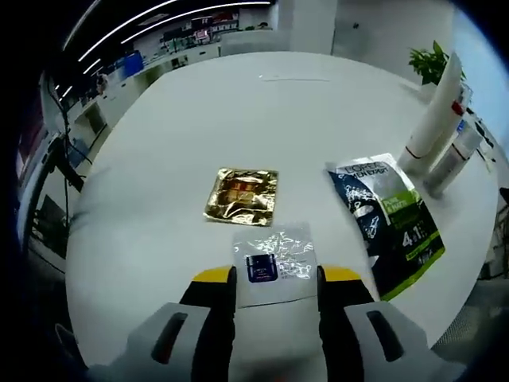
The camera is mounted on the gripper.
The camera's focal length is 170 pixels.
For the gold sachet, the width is 0.066 m.
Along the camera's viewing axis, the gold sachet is 0.163 m out.
